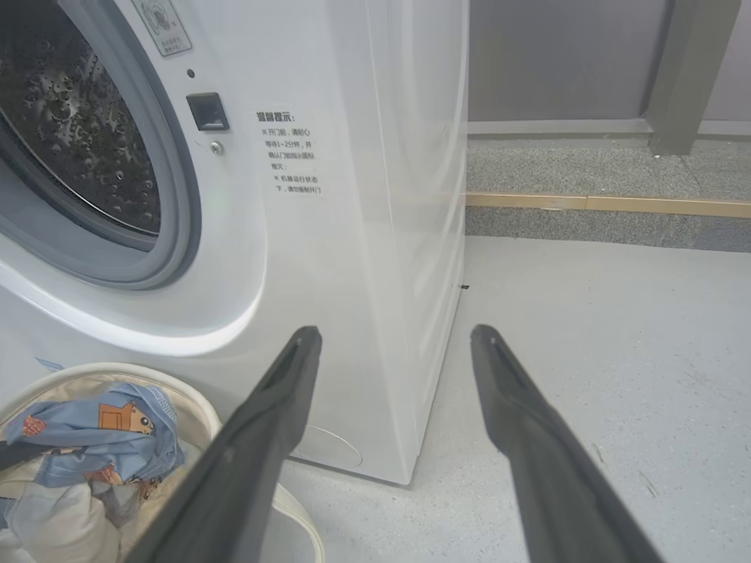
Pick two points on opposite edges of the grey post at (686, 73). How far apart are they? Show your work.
Real size: about 13.2 cm
Opposite edges: (659, 66), (714, 81)
Size in pixels = sqrt((714 - 659)^2 + (81 - 66)^2) = 57 px
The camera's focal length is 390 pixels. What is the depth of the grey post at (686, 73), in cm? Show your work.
Depth = focal length * real size / size in pixels = 390 * 13.2 / 57 = 90.3 cm
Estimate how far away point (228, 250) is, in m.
0.31
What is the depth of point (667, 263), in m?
0.80
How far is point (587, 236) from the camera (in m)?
0.88
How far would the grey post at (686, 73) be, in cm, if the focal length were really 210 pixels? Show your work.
Depth = focal length * real size / size in pixels = 210 * 13.2 / 57 = 48.6 cm
